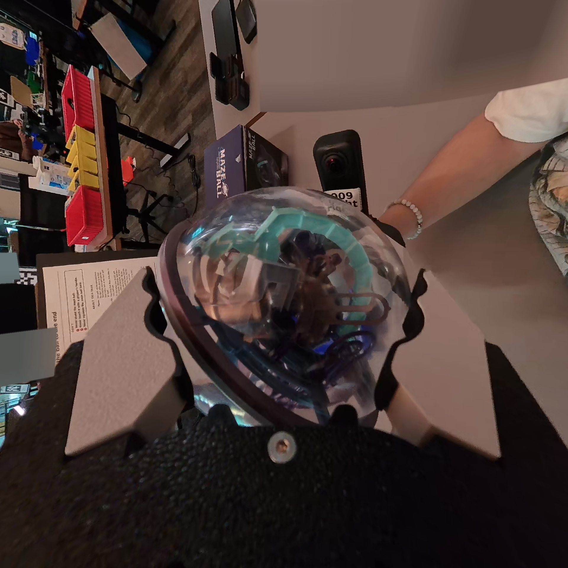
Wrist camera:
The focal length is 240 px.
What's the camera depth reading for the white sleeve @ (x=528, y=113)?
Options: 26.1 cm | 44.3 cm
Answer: 26.1 cm
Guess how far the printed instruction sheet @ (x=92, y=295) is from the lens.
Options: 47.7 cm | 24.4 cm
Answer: 47.7 cm
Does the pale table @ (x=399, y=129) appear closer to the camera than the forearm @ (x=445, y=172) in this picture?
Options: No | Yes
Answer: No
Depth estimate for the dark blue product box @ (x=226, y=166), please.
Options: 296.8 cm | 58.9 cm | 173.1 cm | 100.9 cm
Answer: 58.9 cm
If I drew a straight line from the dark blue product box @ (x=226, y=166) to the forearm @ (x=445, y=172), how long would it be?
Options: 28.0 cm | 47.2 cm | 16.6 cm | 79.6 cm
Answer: 47.2 cm
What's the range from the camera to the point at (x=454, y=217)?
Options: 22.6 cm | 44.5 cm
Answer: 44.5 cm
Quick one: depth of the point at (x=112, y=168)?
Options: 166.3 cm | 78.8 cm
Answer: 166.3 cm
